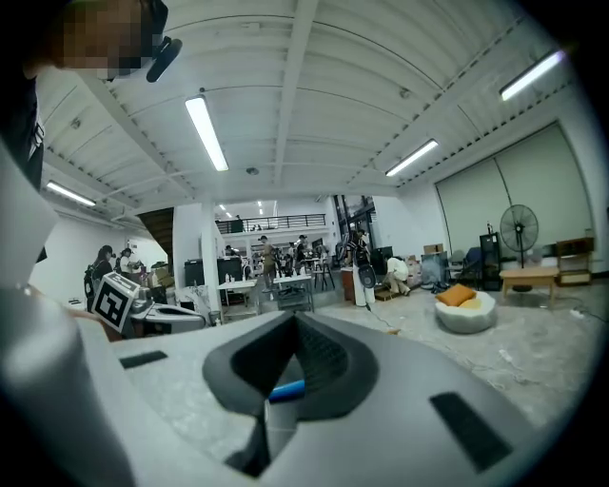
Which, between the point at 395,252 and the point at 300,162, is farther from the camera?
the point at 395,252

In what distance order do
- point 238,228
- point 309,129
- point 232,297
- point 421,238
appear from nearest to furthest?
point 309,129, point 232,297, point 421,238, point 238,228

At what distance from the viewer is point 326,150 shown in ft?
7.259

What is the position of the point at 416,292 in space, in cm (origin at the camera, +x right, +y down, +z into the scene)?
(267.1, 110.9, 259.7)

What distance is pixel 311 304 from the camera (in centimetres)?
269.9

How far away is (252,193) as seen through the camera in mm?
3025

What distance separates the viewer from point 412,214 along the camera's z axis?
11.851 ft

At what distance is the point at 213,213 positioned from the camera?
2.923 meters

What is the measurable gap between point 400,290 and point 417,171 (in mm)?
3063

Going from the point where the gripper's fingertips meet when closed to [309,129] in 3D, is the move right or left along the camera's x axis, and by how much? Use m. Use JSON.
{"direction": "right", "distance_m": 0.185}

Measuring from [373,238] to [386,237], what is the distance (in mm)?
807

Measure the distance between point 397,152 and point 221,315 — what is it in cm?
465.0

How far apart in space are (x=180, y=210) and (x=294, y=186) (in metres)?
2.865

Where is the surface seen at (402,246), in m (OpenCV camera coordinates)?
(3.404, 0.120, 4.074)

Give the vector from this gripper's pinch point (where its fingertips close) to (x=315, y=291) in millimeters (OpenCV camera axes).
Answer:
(440, 1101, 3205)

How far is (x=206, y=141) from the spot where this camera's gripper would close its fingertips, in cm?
198.0

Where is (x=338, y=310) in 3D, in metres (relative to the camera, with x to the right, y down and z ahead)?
(0.827, 1.361, 2.686)

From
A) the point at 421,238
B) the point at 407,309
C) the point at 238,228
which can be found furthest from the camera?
the point at 238,228

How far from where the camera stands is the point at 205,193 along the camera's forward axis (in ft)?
9.115

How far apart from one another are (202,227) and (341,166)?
9.916 feet

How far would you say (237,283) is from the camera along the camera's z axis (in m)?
2.680

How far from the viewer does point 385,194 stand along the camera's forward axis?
3815mm

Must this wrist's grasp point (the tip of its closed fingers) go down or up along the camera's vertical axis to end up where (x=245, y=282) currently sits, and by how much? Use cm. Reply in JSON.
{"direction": "down", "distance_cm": 73.6}

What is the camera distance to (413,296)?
2.461 metres

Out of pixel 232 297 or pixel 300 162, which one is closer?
pixel 300 162

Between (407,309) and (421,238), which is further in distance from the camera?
(421,238)

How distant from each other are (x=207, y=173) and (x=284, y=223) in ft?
11.555
